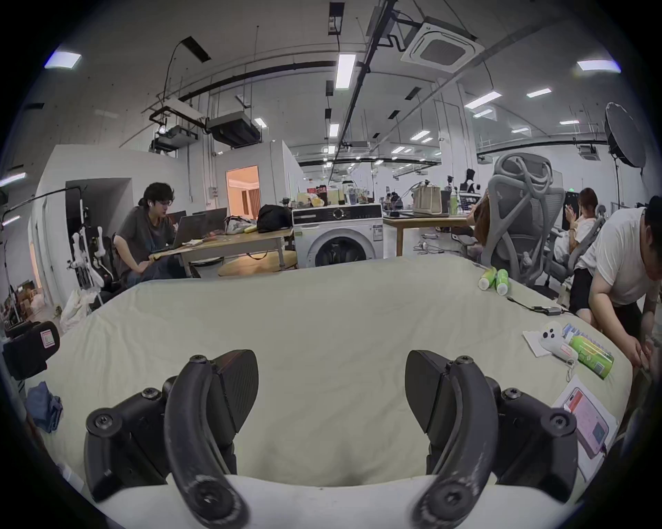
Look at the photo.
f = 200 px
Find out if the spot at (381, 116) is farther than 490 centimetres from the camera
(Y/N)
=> Y
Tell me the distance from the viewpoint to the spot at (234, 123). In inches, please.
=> 146.1 inches
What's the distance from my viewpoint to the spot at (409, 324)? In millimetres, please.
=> 437 millimetres
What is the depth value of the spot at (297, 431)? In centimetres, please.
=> 21.0 centimetres
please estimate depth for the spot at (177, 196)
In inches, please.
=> 167.8 inches
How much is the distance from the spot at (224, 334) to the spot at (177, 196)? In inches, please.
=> 236.8 inches
